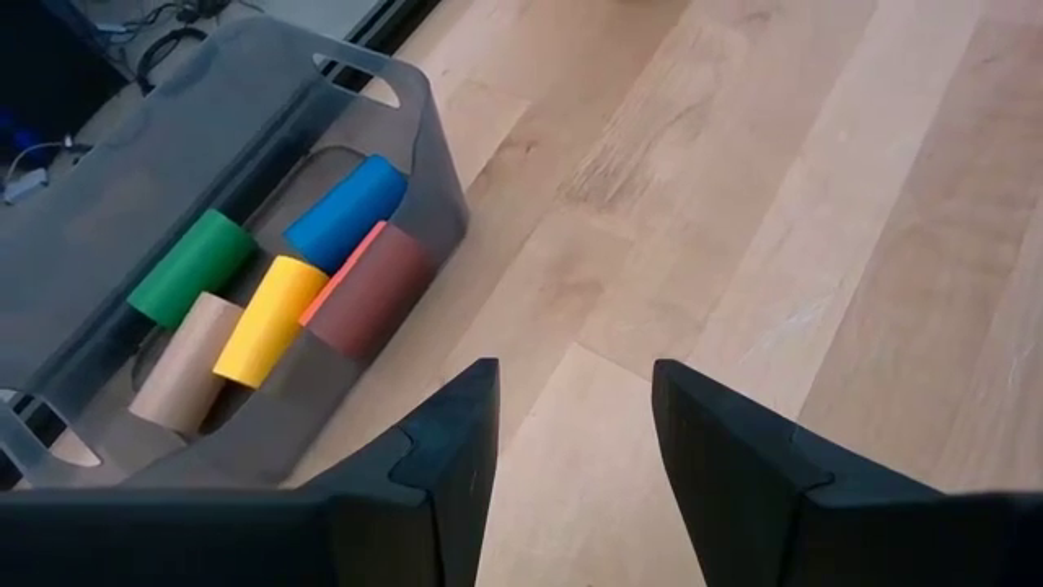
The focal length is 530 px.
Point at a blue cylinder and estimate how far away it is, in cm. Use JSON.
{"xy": [360, 203], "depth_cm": 25.6}
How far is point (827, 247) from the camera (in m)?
0.231
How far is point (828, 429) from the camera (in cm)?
20.0
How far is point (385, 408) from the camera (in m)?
0.242
